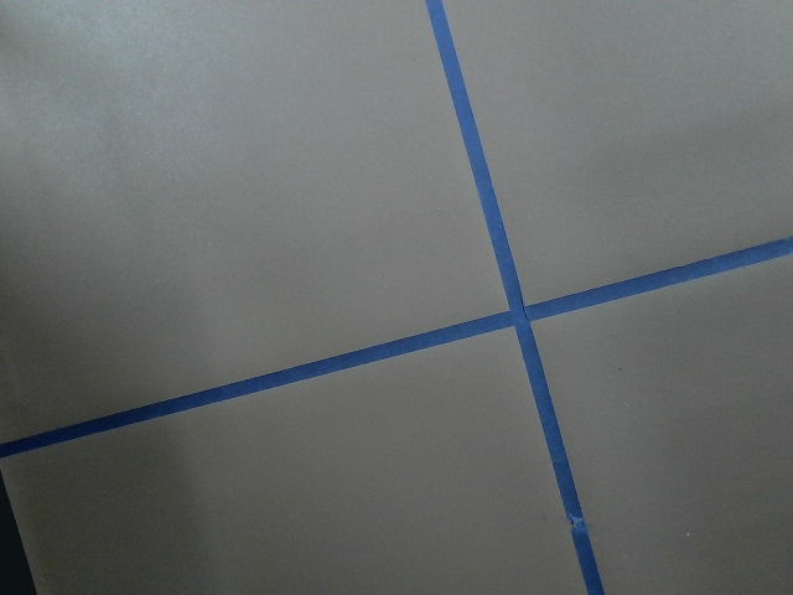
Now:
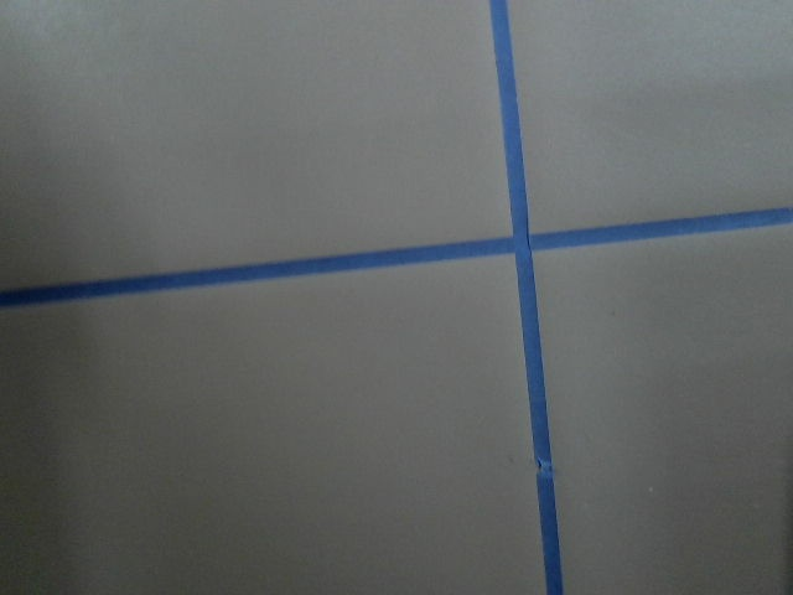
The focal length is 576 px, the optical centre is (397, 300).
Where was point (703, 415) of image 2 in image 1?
[730, 457]
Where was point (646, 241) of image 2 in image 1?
[640, 295]
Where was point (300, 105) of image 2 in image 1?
[304, 226]
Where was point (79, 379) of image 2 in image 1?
[164, 483]
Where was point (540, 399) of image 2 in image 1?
[562, 458]
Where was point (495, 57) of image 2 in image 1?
[466, 151]
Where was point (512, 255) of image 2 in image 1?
[512, 328]
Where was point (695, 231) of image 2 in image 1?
[690, 277]
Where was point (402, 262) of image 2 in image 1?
[412, 348]
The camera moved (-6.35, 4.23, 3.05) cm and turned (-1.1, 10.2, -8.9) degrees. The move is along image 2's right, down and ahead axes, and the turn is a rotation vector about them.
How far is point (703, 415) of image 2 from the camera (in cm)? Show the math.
Same point in image 1: (730, 457)
Lens distortion: small
Without the rotation = (730, 457) rotated by (1.1, -10.2, 8.9) degrees = (579, 472)
Parallax in x = 579 − 703 = -124 px
Pixels from centre = 579 − 397 = 182 px
Depth = (focal length × move right − pixels from centre × move ahead) ÷ parallax = (576 × (-6.35) − 182 × 3.05) ÷ (-124) = (-3657.6 − 555.1) ÷ (-124) = -4212.7 ÷ (-124) = 34.0 cm
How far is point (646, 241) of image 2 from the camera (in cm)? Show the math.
Same point in image 1: (640, 295)
Lens distortion: small
Without the rotation = (640, 295) rotated by (1.1, -10.2, 8.9) degrees = (526, 312)
Parallax in x = 526 − 646 = -120 px
Pixels from centre = 526 − 397 = 129 px
Depth = (focal length × move right − pixels from centre × move ahead) ÷ parallax = (576 × (-6.35) − 129 × 3.05) ÷ (-120) = (-3657.6 − 393.45) ÷ (-120) = -4051.05 ÷ (-120) = 33.8 cm
